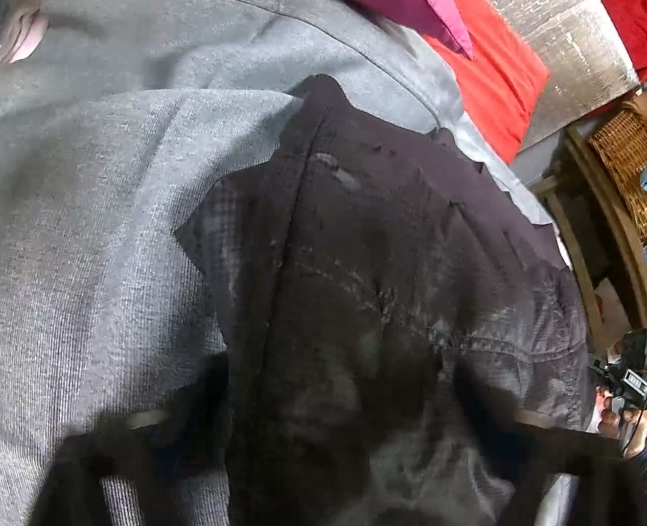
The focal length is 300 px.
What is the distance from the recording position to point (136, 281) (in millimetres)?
101

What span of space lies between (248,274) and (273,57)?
186 millimetres

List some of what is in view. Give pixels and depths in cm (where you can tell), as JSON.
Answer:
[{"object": "red pillow", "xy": [495, 76], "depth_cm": 48.5}, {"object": "wicker basket", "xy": [639, 164]}, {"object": "dark garment", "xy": [363, 282]}]

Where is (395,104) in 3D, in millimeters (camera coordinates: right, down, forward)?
(67, -153, 255)

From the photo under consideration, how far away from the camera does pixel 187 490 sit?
7.5 cm

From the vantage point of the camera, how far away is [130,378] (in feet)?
0.28

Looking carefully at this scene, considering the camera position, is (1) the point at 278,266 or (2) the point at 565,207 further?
(2) the point at 565,207

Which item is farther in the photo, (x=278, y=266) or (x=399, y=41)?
(x=399, y=41)

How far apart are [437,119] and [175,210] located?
29.8cm

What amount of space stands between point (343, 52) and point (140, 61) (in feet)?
0.54

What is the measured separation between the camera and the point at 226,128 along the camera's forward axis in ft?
0.51

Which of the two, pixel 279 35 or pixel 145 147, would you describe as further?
pixel 279 35

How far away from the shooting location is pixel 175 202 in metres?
0.12

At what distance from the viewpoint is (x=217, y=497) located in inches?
3.14

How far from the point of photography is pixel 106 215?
0.10 m

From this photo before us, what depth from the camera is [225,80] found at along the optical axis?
172 mm

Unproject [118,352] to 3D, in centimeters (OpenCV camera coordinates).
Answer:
(-7.4, 3.1, 8.7)

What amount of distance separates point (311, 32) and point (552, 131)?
2.983 feet
